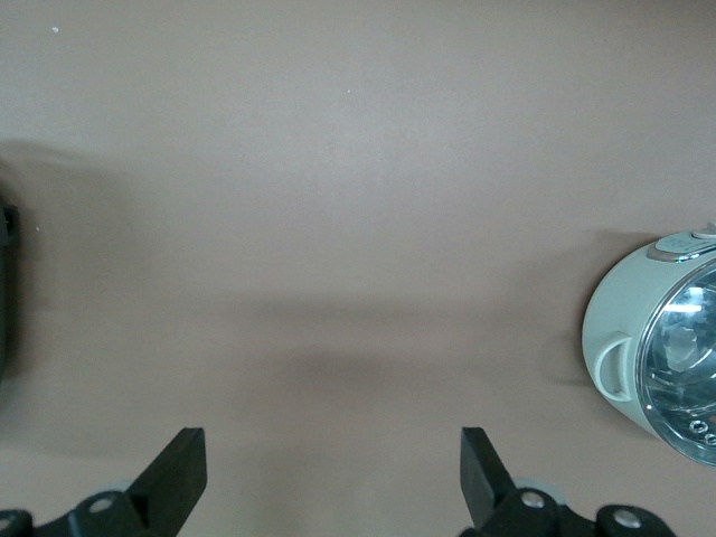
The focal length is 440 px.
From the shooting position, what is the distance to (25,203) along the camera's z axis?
0.55 m

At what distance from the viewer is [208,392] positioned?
0.59 m

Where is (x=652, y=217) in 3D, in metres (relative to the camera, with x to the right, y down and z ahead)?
(0.371, -0.071, 0.547)

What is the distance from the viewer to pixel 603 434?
0.59m

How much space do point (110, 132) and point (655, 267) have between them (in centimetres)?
66.8

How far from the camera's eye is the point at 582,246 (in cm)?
55.3

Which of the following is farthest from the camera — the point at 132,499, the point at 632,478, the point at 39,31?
the point at 632,478

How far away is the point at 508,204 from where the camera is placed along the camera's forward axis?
546 mm

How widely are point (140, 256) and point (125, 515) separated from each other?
20.42 inches

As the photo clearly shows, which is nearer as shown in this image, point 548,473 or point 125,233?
point 125,233

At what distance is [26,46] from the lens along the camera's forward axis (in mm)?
524

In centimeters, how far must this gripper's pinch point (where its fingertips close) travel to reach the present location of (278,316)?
41.7

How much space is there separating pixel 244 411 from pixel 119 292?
22.9cm

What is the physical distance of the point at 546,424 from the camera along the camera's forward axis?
23.14 inches

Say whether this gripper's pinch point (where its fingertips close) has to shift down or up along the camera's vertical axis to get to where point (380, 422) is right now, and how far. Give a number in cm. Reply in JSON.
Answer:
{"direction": "down", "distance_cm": 14.1}

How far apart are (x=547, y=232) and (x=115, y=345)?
587 mm

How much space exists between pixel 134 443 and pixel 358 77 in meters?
0.57

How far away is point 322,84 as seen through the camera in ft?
1.73

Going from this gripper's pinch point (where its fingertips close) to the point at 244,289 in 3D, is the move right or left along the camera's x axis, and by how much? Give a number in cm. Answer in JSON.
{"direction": "left", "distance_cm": 14.2}

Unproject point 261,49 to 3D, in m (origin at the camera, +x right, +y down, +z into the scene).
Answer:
(-0.122, -0.271, 0.522)

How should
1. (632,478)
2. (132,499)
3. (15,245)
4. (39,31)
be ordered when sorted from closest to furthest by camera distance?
(132,499) < (39,31) < (15,245) < (632,478)

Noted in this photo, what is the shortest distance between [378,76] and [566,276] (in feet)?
1.14

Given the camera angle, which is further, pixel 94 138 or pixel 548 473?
pixel 548 473

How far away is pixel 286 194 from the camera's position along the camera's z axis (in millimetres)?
546

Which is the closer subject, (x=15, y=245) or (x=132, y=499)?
(x=132, y=499)

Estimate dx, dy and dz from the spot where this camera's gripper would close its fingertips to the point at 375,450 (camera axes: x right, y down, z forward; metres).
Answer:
(0.029, 0.182, 0.432)

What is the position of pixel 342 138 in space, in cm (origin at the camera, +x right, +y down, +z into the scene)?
(-2.3, -16.7, 53.6)
